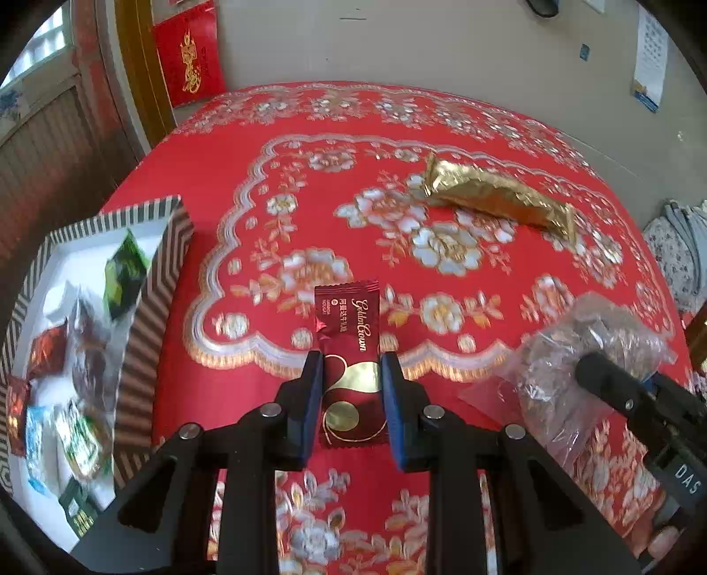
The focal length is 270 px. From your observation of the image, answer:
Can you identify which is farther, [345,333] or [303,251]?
[303,251]

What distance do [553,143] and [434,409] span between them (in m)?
0.603

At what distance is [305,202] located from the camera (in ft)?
0.715

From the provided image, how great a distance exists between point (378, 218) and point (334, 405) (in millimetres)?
150

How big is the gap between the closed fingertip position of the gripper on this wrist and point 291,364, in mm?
37

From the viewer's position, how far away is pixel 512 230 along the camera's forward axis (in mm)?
216

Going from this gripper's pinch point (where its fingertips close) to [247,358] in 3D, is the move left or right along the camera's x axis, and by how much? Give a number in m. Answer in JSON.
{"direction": "left", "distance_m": 0.059}

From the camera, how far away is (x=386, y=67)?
422 millimetres

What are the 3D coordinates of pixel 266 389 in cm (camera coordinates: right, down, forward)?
(-4.6, 5.3, 13.8)

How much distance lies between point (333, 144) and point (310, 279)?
18.8 centimetres

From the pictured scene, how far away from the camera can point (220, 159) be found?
0.860 ft

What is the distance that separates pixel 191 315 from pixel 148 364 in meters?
0.046

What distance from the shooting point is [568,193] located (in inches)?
10.69

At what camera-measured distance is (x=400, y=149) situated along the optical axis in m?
0.277

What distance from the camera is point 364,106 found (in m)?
0.353

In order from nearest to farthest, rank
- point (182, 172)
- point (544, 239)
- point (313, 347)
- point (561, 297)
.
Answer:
point (313, 347) → point (561, 297) → point (544, 239) → point (182, 172)

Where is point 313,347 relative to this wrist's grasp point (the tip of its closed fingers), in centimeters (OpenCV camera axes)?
(-2.1, -0.3, 2.1)

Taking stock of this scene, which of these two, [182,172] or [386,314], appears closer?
[386,314]

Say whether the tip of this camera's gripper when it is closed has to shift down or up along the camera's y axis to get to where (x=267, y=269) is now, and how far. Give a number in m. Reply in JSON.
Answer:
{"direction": "up", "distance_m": 0.051}

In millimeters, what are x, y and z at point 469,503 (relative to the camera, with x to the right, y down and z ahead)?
(26, 46, 42)

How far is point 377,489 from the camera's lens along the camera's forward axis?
111mm

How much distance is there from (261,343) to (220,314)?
37 mm

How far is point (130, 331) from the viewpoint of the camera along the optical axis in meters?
0.111

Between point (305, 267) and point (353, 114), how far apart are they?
0.926 ft

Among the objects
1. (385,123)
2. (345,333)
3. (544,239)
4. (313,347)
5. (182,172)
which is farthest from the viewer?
(385,123)

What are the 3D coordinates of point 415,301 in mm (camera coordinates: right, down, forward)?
(42, 6, 172)

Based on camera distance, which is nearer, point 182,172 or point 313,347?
point 313,347
